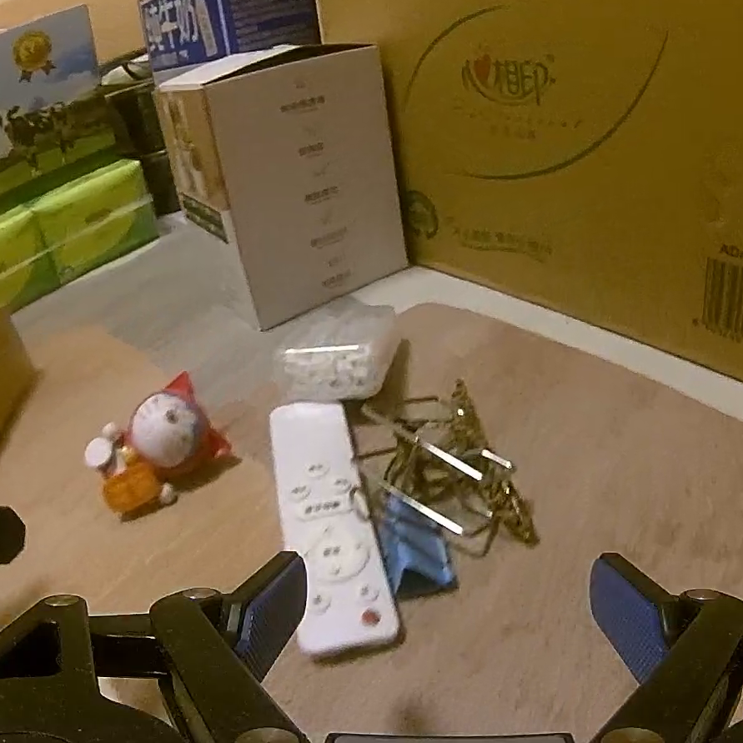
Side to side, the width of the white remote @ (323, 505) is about 37 millimeters.
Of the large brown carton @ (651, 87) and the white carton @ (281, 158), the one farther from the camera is the white carton.
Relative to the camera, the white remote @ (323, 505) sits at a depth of 269 millimeters.
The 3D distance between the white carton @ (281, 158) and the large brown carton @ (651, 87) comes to 237 millimeters.
